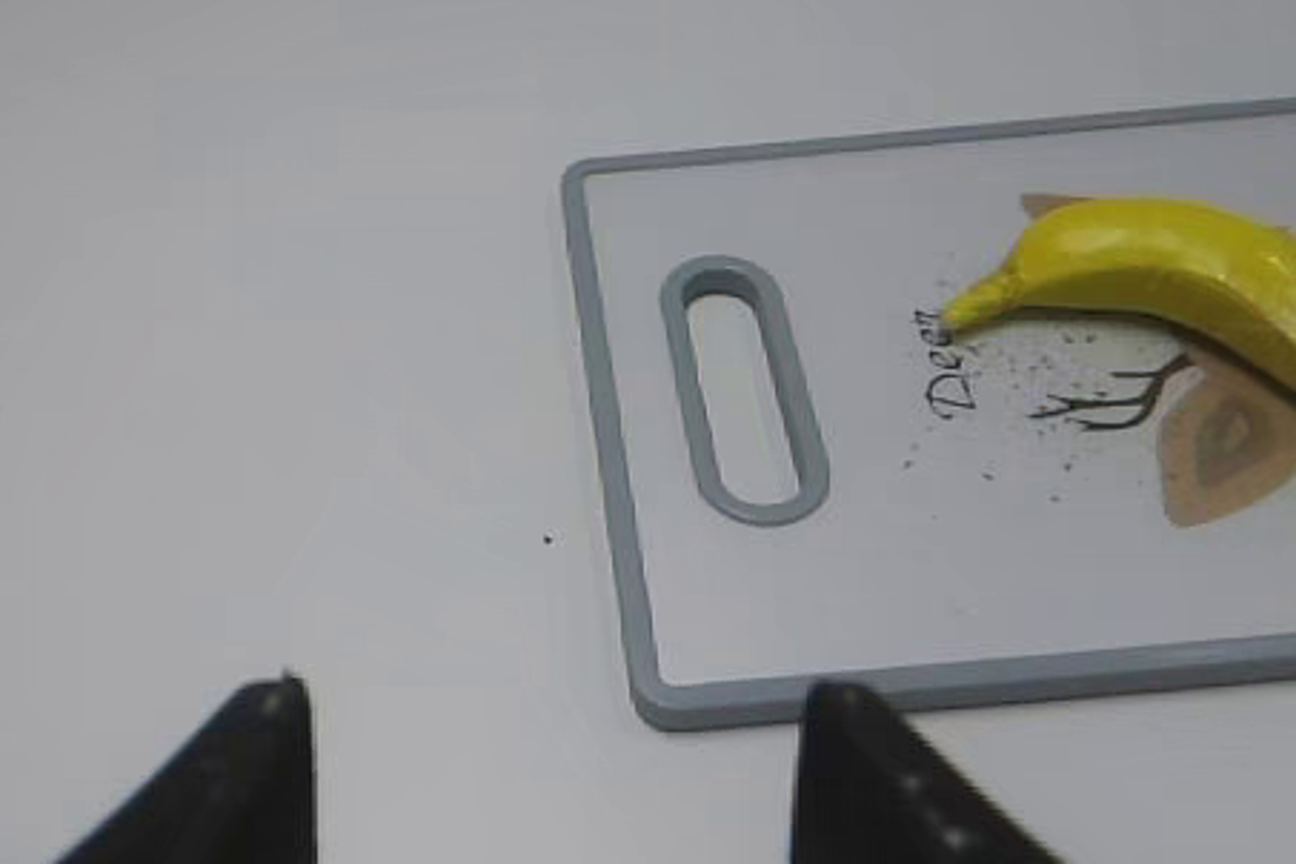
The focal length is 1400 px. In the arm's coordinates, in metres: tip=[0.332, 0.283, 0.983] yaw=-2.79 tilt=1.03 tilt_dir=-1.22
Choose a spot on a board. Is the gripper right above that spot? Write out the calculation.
Board: at (1039, 507)
Where the gripper would land: below the picture
Error right in the picture ≈ 0.146 m
Error up in the picture ≈ 0.186 m
Picture right, in the arm's axes = (cos(yaw), sin(yaw)) = (cos(-2.79), sin(-2.79)) = (-0.939, -0.344)
Picture up, in the arm's axes = (-sin(yaw), cos(yaw)) = (0.344, -0.939)
Move = error right * picture right + error up * picture up = 0.146 * (-0.939, -0.344) + 0.186 * (0.344, -0.939) = (-0.073, -0.225) m
Goal = tip + move = (0.332, 0.283) + (-0.073, -0.225) = (0.259, 0.058) m
Distance to move = sqrt((-0.073)^2 + (-0.225)^2) = 0.237 m
Lined up (within 0.02 m)? 0.237 >= 0.02, so no
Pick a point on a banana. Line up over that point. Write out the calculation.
Banana: at (1237, 278)
Where the gripper would land: below the picture
Error right in the picture ≈ 0.210 m
Error up in the picture ≈ 0.250 m
Picture right, in the arm's axes = (cos(yaw), sin(yaw)) = (cos(-2.79), sin(-2.79)) = (-0.939, -0.344)
Picture up, in the arm's axes = (-sin(yaw), cos(yaw)) = (0.344, -0.939)
Move = error right * picture right + error up * picture up = 0.210 * (-0.939, -0.344) + 0.250 * (0.344, -0.939) = (-0.111, -0.307) m
Goal = tip + move = (0.332, 0.283) + (-0.111, -0.307) = (0.221, -0.024) m
Distance to move = sqrt((-0.111)^2 + (-0.307)^2) = 0.326 m
Lined up already (within 0.02 m)? 0.326 >= 0.02, so no
